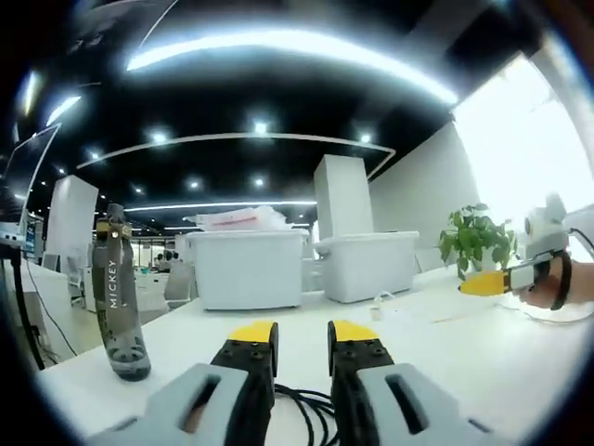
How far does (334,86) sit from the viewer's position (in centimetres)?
199.1

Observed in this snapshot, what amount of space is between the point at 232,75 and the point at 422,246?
3.696 m

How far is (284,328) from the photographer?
44.2 cm

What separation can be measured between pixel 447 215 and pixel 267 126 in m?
3.007

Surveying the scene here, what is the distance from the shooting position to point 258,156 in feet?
11.259

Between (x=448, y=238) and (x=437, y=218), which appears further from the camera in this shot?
(x=437, y=218)

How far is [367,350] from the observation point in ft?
0.231

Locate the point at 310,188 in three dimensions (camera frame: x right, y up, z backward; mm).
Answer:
(166, 939, -4747)

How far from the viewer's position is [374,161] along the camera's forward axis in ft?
12.226

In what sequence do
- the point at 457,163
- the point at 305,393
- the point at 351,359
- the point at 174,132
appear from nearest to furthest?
1. the point at 351,359
2. the point at 305,393
3. the point at 457,163
4. the point at 174,132

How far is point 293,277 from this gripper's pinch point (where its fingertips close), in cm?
55.1

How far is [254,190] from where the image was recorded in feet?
15.436

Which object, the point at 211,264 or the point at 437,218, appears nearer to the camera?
the point at 211,264

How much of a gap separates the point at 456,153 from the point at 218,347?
314.6 cm

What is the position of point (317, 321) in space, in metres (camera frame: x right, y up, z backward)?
(0.039, -0.257, -0.490)

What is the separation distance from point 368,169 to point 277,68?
117.40 inches

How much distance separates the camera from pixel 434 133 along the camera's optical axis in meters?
2.413

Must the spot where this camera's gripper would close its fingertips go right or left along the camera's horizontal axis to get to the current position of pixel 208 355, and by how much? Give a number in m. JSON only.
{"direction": "left", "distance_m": 0.169}

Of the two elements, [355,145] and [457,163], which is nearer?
[457,163]

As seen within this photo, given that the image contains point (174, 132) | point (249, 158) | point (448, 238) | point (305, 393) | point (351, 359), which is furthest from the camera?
point (249, 158)

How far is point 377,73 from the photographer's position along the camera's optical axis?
5.576 ft

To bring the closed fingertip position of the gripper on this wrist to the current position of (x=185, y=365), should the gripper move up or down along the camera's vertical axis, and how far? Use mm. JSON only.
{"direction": "down", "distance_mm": 175}

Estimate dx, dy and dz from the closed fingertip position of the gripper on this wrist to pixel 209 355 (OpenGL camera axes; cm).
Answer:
(-16.8, -18.3, -14.3)

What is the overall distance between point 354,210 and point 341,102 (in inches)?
65.50

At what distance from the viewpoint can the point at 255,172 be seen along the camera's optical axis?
12.948 ft

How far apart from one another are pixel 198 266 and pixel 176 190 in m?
4.662

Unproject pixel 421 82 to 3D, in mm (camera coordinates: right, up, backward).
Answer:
(1299, 1584, -1411)
